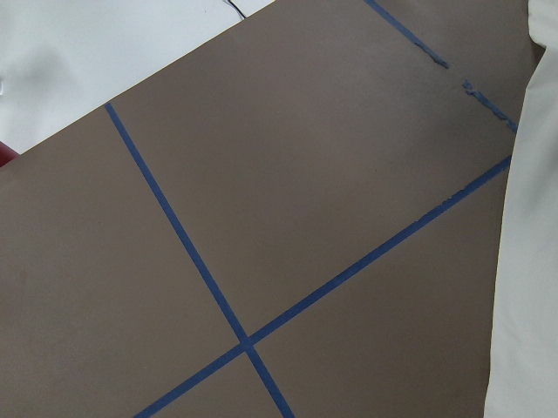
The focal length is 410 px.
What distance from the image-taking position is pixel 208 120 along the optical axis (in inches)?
21.63

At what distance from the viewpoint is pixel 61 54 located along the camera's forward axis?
2.580 feet

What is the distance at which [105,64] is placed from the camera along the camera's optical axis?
0.759 m

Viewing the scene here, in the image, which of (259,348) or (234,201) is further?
(234,201)

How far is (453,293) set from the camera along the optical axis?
424mm

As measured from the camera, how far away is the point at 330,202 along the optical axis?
48.1 centimetres

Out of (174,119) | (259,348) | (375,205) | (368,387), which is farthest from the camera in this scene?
(174,119)

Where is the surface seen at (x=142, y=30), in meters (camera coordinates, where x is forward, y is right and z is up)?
(0.778, -0.263, 0.349)

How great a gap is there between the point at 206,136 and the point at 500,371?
16.91 inches

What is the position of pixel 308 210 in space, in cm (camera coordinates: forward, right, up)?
(48.2, 3.4, 0.1)

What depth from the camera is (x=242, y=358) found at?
429mm

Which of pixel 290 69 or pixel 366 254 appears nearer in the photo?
pixel 366 254

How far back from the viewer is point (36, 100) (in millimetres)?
752

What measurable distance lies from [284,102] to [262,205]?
0.498 ft

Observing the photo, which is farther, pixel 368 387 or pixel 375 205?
pixel 375 205

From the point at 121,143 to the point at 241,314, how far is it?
0.292 metres

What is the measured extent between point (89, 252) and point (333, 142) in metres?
0.333

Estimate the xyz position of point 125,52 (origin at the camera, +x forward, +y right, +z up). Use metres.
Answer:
(0.763, -0.291, 0.299)

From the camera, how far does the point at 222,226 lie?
48.9cm

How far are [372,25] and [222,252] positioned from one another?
0.381 m

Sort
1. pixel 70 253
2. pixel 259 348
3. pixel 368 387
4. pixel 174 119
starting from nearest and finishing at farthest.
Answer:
pixel 368 387, pixel 259 348, pixel 70 253, pixel 174 119

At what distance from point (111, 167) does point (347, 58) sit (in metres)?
0.352

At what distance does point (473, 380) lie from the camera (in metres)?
0.392
